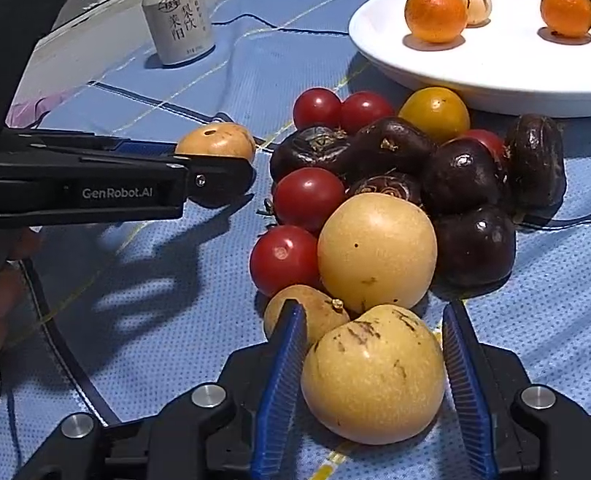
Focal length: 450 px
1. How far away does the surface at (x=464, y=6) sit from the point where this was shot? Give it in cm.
29 centimetres
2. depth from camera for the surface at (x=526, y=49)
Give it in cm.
27 centimetres
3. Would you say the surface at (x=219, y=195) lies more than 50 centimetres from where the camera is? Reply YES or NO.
NO
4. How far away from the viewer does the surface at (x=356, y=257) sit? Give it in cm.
14 centimetres
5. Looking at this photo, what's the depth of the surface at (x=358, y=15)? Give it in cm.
30 centimetres
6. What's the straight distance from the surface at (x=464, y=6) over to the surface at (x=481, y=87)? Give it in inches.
6 inches
